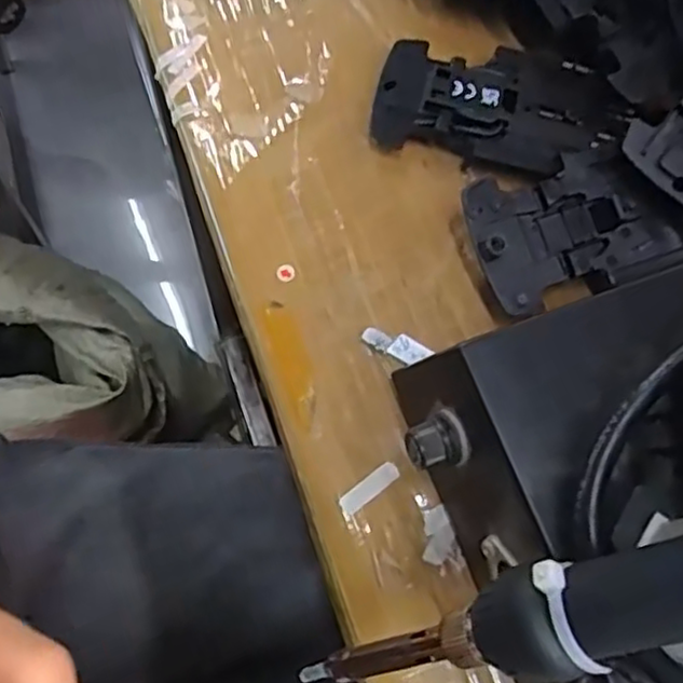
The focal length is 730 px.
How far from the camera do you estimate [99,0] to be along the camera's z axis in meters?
1.224

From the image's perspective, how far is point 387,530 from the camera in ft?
0.710

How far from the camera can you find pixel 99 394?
2.075 ft

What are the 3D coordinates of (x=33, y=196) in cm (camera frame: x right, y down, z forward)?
(-49.5, -23.2, 116.3)

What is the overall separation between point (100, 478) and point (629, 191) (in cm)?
31.7

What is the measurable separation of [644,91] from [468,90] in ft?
0.188

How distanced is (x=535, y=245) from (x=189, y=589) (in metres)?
0.268

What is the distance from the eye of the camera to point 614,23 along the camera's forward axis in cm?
25.2

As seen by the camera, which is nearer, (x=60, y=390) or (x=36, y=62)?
(x=60, y=390)

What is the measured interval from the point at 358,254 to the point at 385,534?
0.093 metres

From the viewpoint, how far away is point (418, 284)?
0.245 m

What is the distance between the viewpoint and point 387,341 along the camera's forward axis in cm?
23.4

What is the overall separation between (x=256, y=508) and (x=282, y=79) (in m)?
0.243

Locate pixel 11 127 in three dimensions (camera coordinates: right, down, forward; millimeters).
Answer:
(-538, -348, 1179)

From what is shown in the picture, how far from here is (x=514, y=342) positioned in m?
0.184

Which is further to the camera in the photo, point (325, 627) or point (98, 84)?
point (98, 84)

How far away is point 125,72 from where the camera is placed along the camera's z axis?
1.188 m

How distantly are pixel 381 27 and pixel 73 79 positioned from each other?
1066mm

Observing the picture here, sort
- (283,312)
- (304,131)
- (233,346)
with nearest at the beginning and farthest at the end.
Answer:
(283,312), (304,131), (233,346)

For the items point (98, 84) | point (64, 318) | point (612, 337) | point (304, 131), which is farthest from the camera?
point (98, 84)

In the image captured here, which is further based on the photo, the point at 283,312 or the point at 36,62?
the point at 36,62

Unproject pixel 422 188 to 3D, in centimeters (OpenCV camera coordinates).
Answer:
(2.9, -5.4, 25.9)

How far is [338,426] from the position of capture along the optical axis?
228 mm
